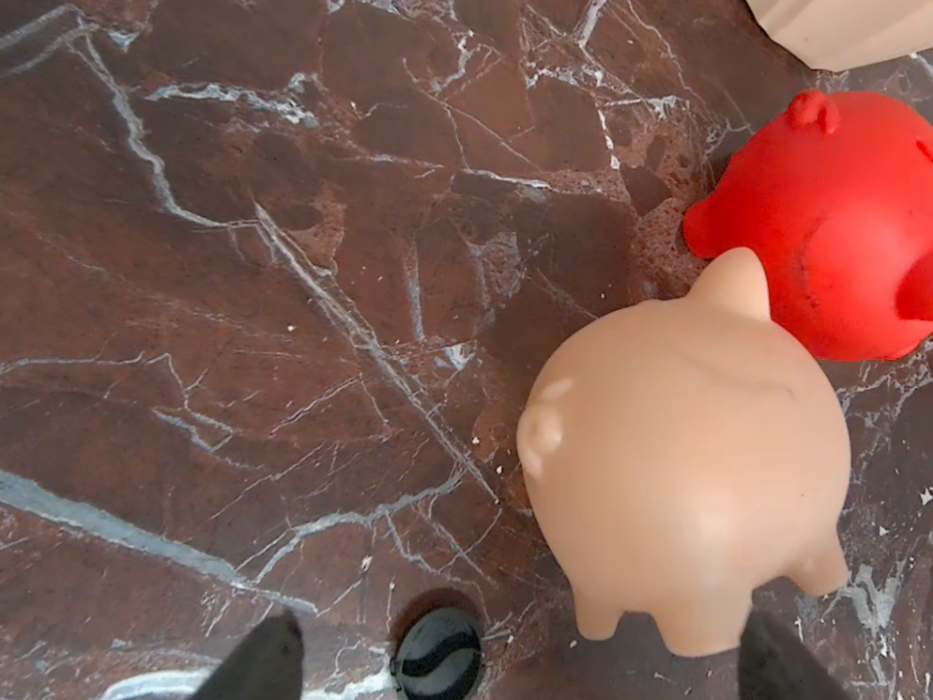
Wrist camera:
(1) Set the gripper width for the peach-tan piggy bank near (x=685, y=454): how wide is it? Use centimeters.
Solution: 10.7cm
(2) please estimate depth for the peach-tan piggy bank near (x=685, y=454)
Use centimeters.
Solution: 18.8cm
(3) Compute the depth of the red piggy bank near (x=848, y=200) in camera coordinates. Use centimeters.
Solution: 25.4cm
